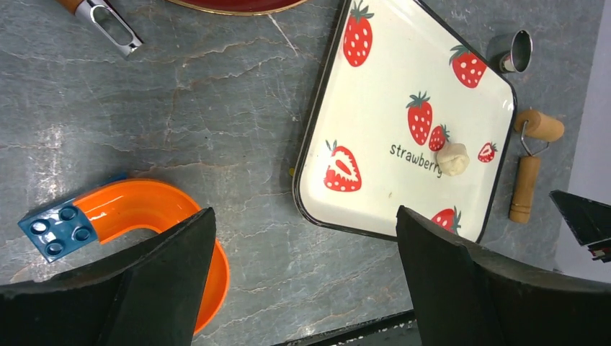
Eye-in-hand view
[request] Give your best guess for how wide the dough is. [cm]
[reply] around 4.0 cm
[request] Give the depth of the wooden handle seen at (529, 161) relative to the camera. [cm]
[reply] around 52.3 cm
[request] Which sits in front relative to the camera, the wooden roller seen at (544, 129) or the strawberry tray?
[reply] the strawberry tray
